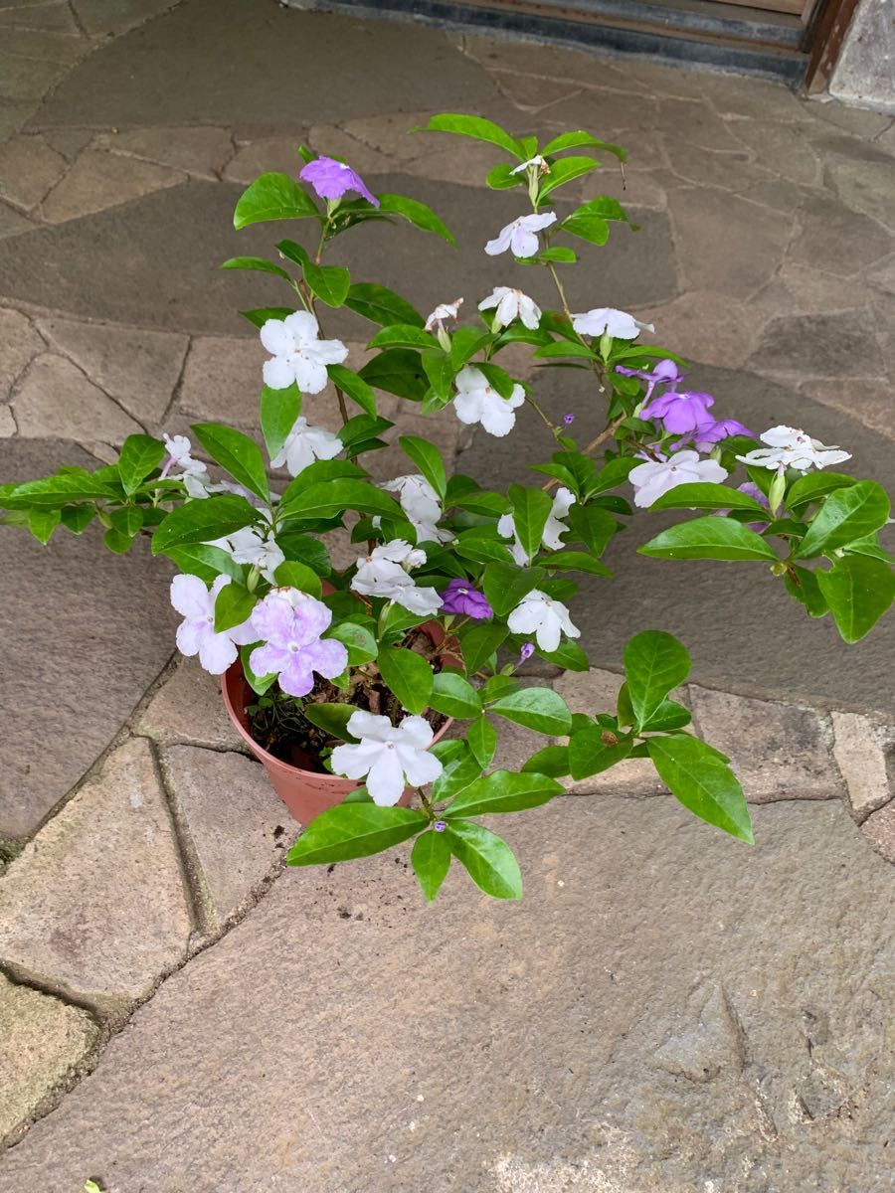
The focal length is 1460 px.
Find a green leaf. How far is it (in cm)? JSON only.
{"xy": [709, 542], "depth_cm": 79.2}
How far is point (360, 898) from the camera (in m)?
1.050
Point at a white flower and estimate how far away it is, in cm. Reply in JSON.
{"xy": [793, 451], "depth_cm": 84.3}
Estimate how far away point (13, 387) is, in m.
1.402
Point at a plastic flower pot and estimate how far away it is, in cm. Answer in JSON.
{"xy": [292, 776], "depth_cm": 98.3}
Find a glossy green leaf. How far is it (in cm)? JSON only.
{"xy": [353, 833], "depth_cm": 78.9}
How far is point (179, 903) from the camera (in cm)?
103.8
